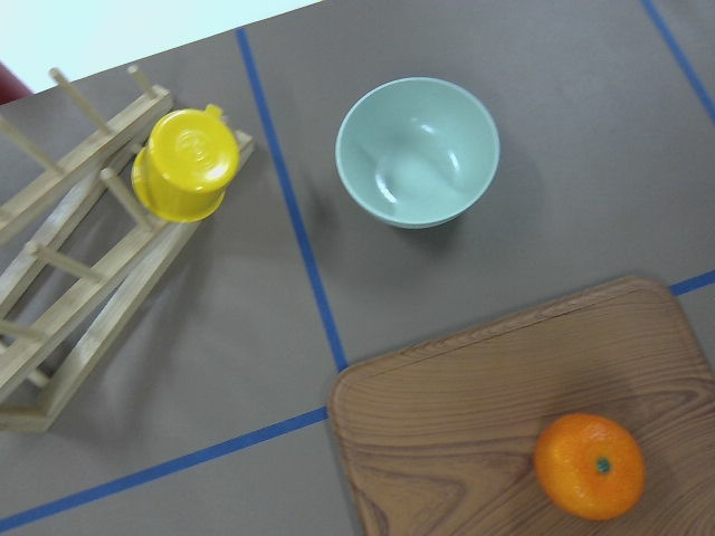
how far is it the point at [8, 72] to the point at [260, 230]
(Unit: cm) Answer: Approximately 36.0cm.
what is distance of the point at [469, 284] to the camera
(Unit: cm) Answer: Approximately 46.0cm.
What depth does the camera see the point at [8, 72] at? (Unit: cm) Answer: Approximately 57.4cm.
From this vantage point, how far off is the point at [260, 230]? (Unit: cm) Answer: Approximately 48.8cm.
Give an estimate of the distance between the point at [466, 176] and the point at [103, 420]. (Unit: cm) Answer: Approximately 38.2cm.
Nearer to camera: the point at [103, 420], or the point at [371, 47]? Answer: The point at [103, 420].
What's the distance between the point at [393, 335] and the point at [469, 284]? (Unit: cm) Answer: Approximately 8.1cm.
